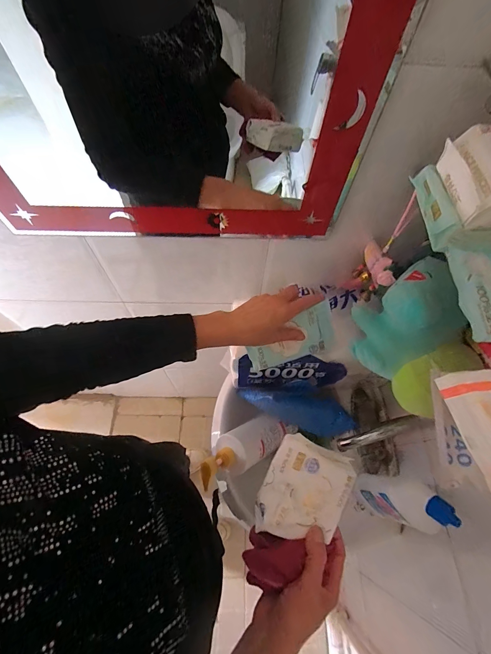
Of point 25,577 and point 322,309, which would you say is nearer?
point 25,577

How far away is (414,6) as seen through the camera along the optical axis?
10.00 inches

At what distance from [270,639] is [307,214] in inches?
20.44

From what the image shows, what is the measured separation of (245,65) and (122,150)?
1678 millimetres

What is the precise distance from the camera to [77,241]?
0.476 metres

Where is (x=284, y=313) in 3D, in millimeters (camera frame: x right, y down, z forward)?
(58, -20, 450)

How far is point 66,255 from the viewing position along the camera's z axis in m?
0.507

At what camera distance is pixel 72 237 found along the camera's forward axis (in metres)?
0.469

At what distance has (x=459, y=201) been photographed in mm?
287

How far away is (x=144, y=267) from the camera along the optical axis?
55.3 centimetres

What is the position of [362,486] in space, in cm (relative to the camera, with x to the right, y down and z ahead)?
(23.8, 32.5, 61.4)

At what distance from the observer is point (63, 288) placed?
0.595 m

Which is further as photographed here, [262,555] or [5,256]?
[5,256]

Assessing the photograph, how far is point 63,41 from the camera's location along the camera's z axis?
596mm

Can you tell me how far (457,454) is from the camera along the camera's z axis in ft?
0.808

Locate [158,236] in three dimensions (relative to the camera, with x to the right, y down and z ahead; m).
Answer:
(-0.136, -0.142, 0.474)

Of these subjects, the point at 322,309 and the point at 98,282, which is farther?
the point at 98,282

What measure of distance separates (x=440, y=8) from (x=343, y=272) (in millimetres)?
359

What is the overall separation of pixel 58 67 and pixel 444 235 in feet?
2.774

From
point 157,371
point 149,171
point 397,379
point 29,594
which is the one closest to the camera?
point 29,594

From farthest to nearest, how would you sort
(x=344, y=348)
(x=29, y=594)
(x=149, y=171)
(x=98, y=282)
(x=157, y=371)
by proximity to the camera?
1. (x=157, y=371)
2. (x=149, y=171)
3. (x=98, y=282)
4. (x=344, y=348)
5. (x=29, y=594)

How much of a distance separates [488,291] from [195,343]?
34.0 cm

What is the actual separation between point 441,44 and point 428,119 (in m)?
0.079
